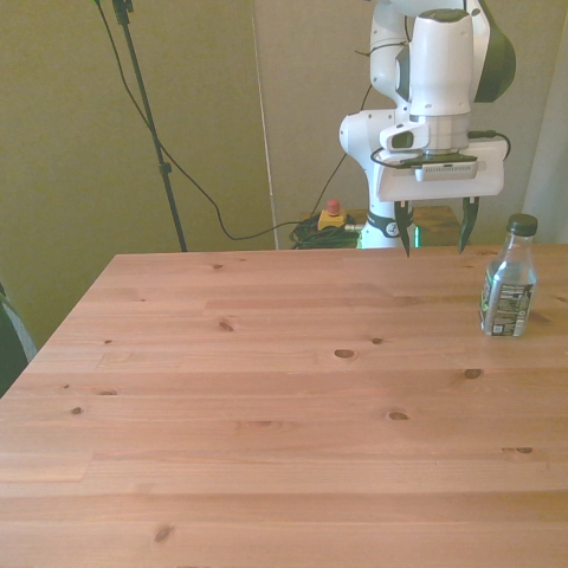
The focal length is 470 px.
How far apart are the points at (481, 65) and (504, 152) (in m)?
0.131
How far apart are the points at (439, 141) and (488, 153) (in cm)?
8.4
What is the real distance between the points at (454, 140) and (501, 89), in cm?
13.7
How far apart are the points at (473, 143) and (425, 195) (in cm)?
10.2
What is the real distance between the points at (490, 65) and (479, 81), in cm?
2.4
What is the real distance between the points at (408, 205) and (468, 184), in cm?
9.3
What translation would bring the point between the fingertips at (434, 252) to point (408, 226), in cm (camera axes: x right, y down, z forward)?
-4.9, -4.0, -3.0
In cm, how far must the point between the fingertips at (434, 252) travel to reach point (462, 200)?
9.5
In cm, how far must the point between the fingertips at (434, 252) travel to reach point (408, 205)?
9.9
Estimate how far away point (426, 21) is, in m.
0.609
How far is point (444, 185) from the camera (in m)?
0.706
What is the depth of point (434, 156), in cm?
67.8
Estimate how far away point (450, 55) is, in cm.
60.6
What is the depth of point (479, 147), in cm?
68.2
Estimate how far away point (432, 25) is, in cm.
60.3
